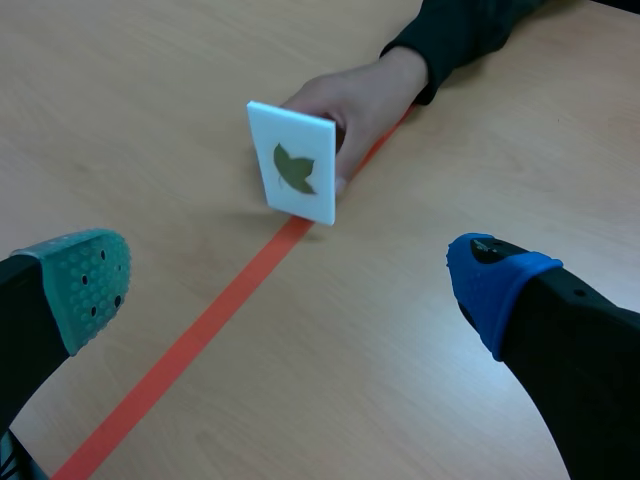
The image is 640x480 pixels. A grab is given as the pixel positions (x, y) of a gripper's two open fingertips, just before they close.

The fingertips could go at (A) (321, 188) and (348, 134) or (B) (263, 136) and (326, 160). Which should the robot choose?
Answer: A

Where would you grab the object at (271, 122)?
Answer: [[247, 133], [344, 163]]

